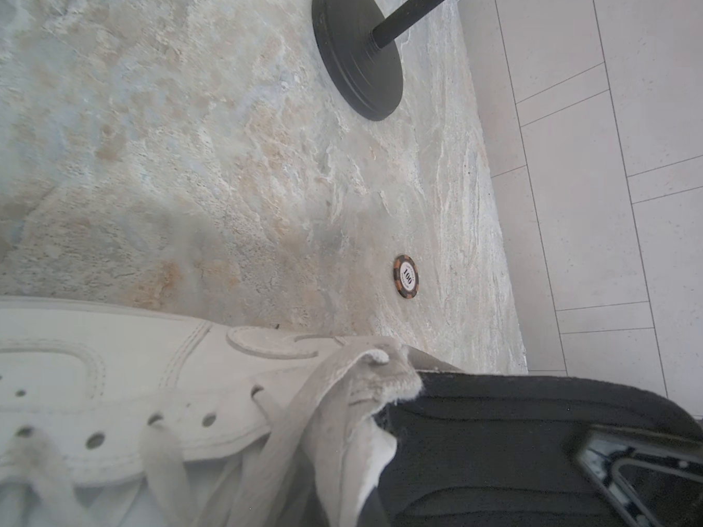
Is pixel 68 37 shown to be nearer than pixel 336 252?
Yes

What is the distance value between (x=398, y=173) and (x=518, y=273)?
370mm

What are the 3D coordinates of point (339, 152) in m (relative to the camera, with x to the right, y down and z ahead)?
(-0.010, -0.082, 0.285)

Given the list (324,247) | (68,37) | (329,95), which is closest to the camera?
(68,37)

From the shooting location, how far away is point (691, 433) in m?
0.133

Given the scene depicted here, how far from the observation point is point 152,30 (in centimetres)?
18.3

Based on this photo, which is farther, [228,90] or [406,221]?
[406,221]

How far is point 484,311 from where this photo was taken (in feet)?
1.510

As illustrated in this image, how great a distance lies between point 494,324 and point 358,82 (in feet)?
1.116

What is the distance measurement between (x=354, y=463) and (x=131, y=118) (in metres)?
0.175

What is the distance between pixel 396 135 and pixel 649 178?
394 millimetres

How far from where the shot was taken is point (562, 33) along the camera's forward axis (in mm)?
549

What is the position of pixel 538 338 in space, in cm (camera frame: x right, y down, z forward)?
(32.1, 12.4, 60.6)

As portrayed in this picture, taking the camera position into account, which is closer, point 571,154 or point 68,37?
point 68,37

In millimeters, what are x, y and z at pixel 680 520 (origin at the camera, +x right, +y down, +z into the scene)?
(124, 91, 130)

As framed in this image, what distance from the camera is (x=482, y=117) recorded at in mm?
621

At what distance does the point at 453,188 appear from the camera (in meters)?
0.447

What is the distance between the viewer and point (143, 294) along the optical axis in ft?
0.513

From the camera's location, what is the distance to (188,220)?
17.9cm

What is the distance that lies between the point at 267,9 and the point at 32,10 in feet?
0.476

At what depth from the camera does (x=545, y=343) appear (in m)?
0.602

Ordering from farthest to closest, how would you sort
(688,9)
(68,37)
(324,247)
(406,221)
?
(688,9)
(406,221)
(324,247)
(68,37)

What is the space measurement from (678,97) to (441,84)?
310 mm
